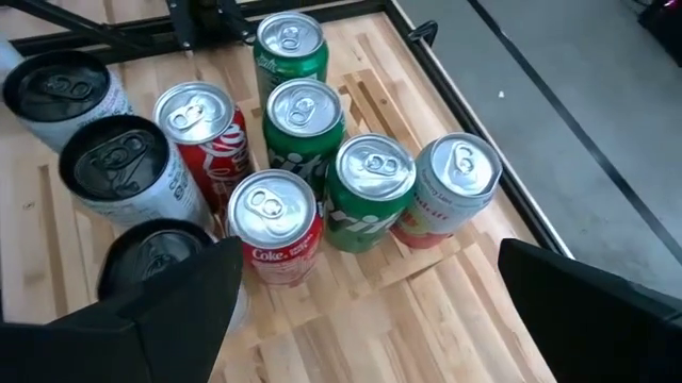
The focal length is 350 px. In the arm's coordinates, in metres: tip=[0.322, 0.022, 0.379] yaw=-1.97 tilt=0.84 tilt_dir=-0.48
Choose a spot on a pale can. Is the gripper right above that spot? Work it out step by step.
Pale can: at (453, 190)
Spot straight below the gripper: (330, 338)
Gap right in the image ≈ 0.073 m
Gap up in the image ≈ 0.077 m
Image right, in the arm's axes = (cos(yaw), sin(yaw)) = (cos(-1.97), sin(-1.97)) = (-0.389, -0.921)
Image up, in the arm's axes = (-sin(yaw), cos(yaw)) = (0.921, -0.389)
Move = gap right · image right + gap up · image up = 0.073 · (-0.389, -0.921) + 0.077 · (0.921, -0.389) = (0.043, -0.097) m
Goal = tip + move = (0.322, 0.022) + (0.043, -0.097) = (0.365, -0.075) m
Distance to move = √(0.043² + (-0.097)²) = 0.106 m
Lined up (within 0.02 m)? 0.106 ≥ 0.02, so no
